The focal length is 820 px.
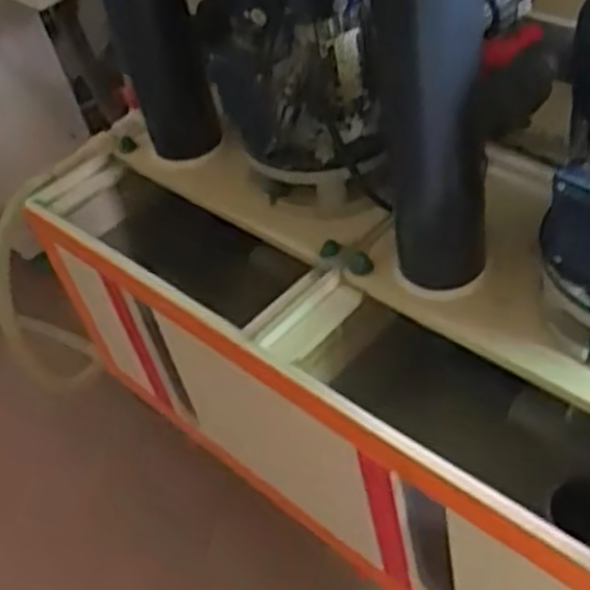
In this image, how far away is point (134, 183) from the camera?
3.540ft

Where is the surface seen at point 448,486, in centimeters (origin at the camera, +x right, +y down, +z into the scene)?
(12.4, 15.2, 66.5)

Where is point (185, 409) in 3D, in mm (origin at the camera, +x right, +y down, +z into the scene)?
(-142, 147, 1116)

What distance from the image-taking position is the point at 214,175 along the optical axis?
3.320 ft

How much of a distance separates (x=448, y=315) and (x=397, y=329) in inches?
6.92

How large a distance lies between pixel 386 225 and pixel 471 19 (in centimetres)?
23.6

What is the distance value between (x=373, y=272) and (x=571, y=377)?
0.228 m

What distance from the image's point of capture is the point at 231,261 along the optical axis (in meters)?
1.103

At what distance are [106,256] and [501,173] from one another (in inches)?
18.22

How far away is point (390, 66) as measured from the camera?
2.584 feet

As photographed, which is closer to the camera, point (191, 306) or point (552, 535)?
point (552, 535)

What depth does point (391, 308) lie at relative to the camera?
0.825 metres

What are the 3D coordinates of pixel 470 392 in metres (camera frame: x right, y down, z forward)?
(0.199, 0.110, 0.927)

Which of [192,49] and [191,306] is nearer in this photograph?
[191,306]

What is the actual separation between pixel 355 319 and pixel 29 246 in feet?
3.974

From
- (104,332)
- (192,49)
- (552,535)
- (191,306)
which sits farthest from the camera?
(104,332)

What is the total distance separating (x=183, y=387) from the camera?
3.539 ft

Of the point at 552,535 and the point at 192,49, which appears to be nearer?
the point at 552,535

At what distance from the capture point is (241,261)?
1098mm

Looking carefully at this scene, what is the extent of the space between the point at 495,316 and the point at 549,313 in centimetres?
5.0

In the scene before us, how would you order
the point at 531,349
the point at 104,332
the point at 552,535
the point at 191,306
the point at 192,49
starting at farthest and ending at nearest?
the point at 104,332 → the point at 192,49 → the point at 191,306 → the point at 531,349 → the point at 552,535

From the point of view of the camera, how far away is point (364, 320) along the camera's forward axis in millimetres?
859

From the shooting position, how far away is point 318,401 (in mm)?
742
